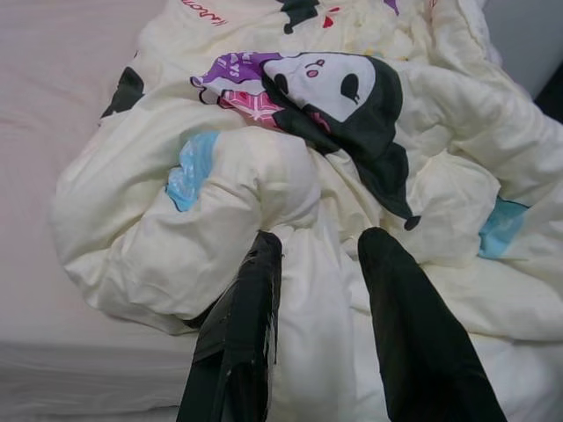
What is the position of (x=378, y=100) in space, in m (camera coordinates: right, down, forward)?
(0.083, -0.097, 0.307)

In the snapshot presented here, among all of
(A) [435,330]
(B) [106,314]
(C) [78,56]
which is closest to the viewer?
(A) [435,330]

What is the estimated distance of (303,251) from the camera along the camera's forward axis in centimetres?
27.9

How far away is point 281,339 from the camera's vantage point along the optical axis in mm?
265

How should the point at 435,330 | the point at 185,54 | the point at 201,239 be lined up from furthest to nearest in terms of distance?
the point at 185,54
the point at 201,239
the point at 435,330

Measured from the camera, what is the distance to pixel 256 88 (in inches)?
13.58

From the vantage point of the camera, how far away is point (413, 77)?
30.3 centimetres

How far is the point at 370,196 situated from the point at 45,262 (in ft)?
1.136

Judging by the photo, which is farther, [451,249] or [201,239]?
[451,249]

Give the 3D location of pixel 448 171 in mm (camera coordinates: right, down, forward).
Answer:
(151, -38, 324)

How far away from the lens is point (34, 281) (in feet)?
1.225

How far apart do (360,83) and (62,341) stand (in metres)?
0.377

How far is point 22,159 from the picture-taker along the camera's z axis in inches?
18.46

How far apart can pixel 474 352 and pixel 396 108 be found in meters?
0.276

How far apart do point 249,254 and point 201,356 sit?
3.6cm

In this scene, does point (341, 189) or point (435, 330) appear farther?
point (341, 189)

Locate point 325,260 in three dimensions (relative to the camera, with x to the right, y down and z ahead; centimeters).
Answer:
(3.4, 3.7, 28.1)

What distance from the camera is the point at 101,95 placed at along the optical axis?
1.784ft

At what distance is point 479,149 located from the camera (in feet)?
1.027

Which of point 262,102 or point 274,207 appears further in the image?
point 262,102

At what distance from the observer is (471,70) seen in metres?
0.465

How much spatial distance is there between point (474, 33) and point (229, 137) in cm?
40.5

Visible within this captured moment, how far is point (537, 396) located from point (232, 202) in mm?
307
